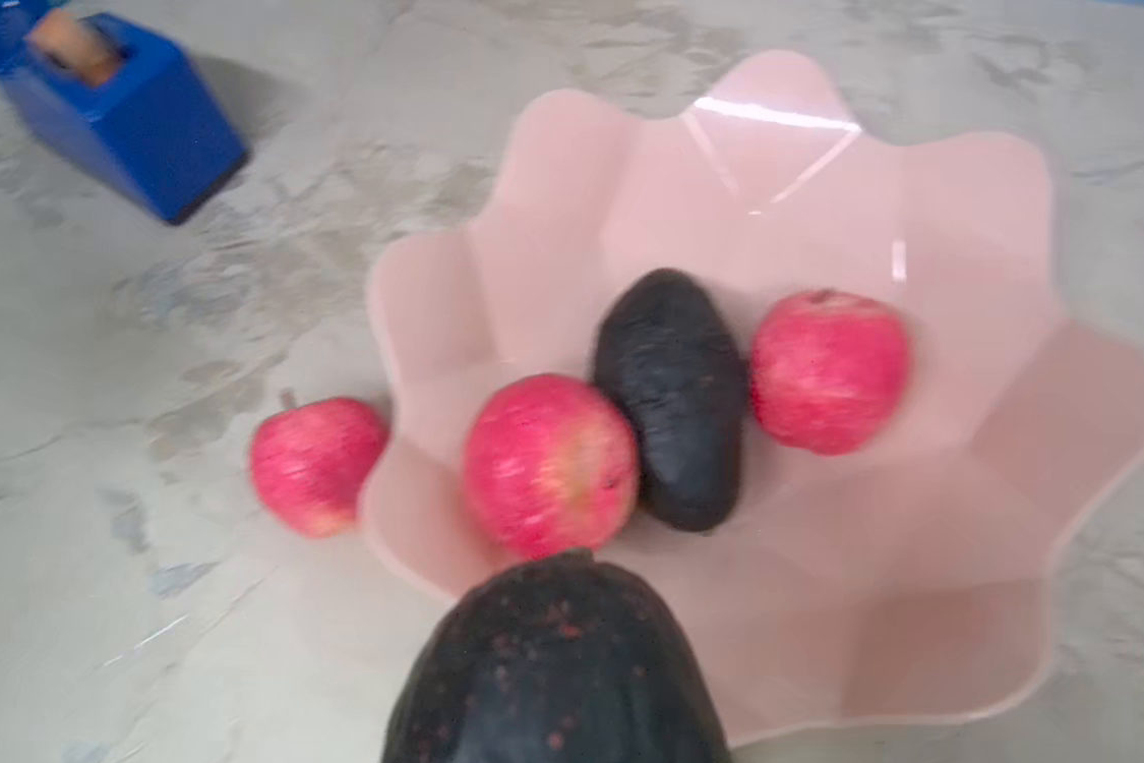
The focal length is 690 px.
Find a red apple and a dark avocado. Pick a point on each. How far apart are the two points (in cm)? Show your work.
Red apple: pixel (551, 444), depth ≈ 20.3 cm
Dark avocado: pixel (673, 376), depth ≈ 22.8 cm
Gap in the image plane ≈ 4.5 cm
Depth gap = 22.8 − 20.3 = 2.5 cm
Straight-line distance = √(gap in the image plane² + depth gap²) = √(4.5² + 2.5²) = 5.1 cm
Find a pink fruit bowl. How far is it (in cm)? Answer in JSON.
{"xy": [862, 601], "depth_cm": 22.3}
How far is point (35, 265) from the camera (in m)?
0.377
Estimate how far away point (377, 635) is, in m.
0.266
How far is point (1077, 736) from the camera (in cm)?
22.3
